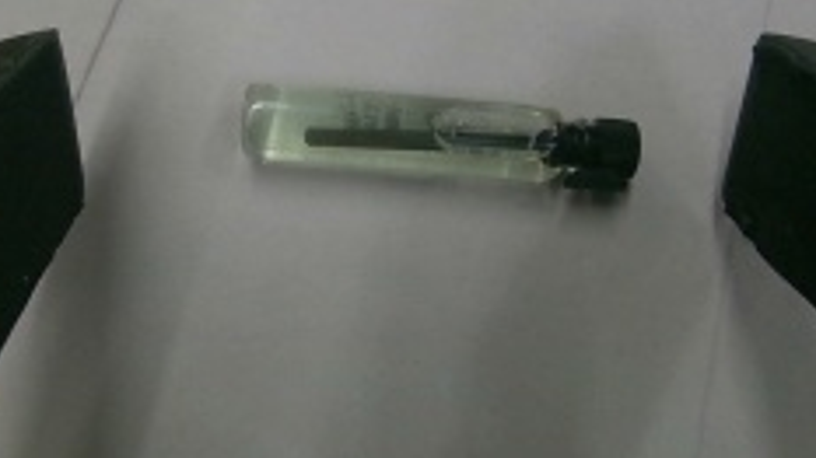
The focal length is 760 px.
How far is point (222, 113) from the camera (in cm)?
10.9
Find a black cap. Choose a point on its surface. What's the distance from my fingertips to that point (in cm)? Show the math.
Where the fingertips would meet: pixel (387, 103), depth: about 10.8 cm
Black cap: pixel (597, 145), depth: about 10.3 cm
Forward = object depth - fingertip depth = 10.3 - 10.8 = -0.5 cm
Right of the fingertips: about 2.8 cm
Down from the fingertips: about 0.6 cm
Distance = sqrt(forward^2 + right^2 + down^2) = sqrt((-0.5)^2 + 2.8^2 + 0.6^2) = 2.9 cm
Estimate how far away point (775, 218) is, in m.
0.09
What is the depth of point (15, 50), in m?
0.08
